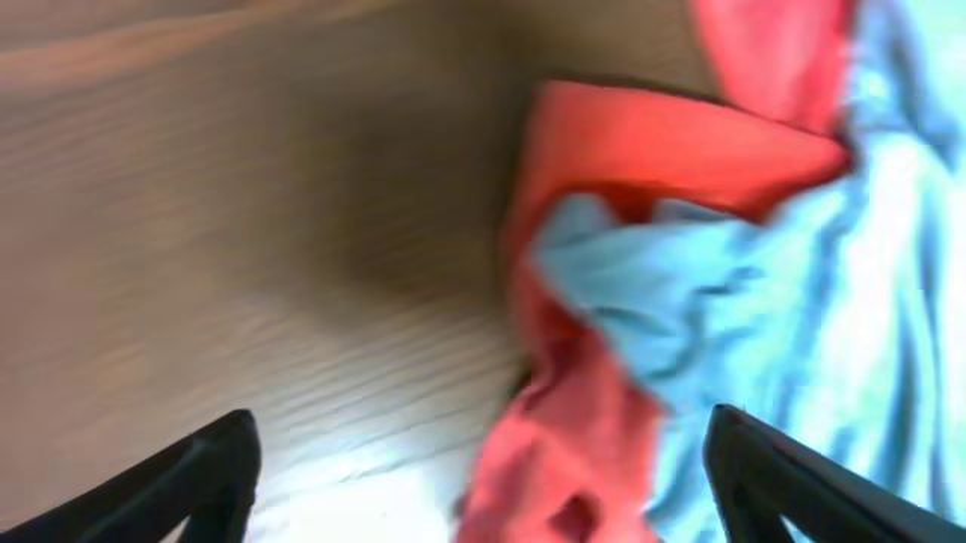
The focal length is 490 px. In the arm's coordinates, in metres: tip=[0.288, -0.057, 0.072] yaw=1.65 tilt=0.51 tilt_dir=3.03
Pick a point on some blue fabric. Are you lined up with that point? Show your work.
Blue fabric: at (790, 317)
Spot straight below the gripper: (453, 383)
Gap right in the picture: about 0.125 m
Gap up in the picture: about 0.025 m
Picture right, in the arm's axes = (cos(yaw), sin(yaw)) = (cos(1.65), sin(1.65)) = (-0.079, 0.997)
Picture up, in the arm's axes = (-sin(yaw), cos(yaw)) = (-0.997, -0.079)
Move = gap right * picture right + gap up * picture up = 0.125 * (-0.079, 0.997) + 0.025 * (-0.997, -0.079) = (-0.035, 0.123) m
Goal = tip + move = (0.288, -0.057) + (-0.035, 0.123) = (0.253, 0.066) m
Length of the move = sqrt((-0.035)^2 + 0.123^2) = 0.128 m
Lined up (within 0.02 m)? 0.128 >= 0.02, so no
